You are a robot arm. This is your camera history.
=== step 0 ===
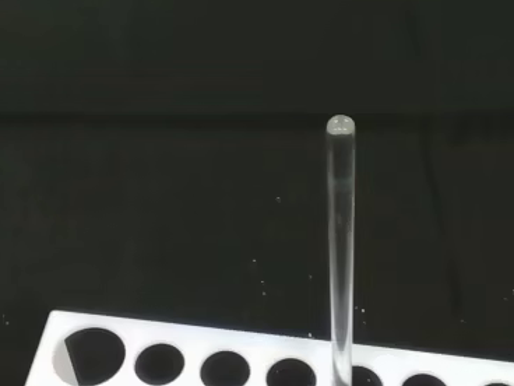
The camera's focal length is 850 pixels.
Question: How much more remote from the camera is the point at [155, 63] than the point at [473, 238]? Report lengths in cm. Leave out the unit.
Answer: 10.3

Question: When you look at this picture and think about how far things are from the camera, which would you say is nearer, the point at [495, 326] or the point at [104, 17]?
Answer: point at [495, 326]

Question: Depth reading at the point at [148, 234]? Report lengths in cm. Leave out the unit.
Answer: 51.9

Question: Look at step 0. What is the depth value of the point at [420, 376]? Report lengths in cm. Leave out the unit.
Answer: 36.4

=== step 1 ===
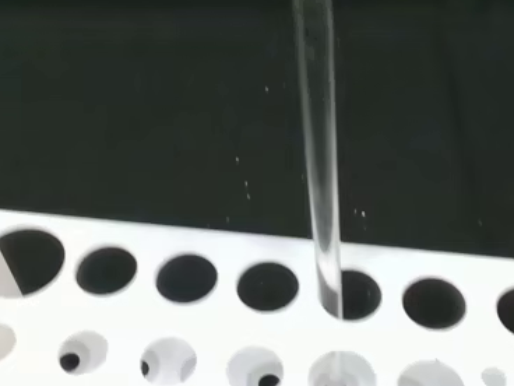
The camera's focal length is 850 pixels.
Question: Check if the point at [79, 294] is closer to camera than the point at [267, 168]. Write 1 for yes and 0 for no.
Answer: 1

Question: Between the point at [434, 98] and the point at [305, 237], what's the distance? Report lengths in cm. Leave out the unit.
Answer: 11.5

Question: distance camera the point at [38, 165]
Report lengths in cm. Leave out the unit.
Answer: 43.6

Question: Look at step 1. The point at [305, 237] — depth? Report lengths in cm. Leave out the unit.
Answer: 40.8

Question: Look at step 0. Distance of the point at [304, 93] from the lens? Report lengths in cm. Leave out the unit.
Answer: 60.4

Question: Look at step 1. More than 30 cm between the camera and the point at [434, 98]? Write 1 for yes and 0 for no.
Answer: 1

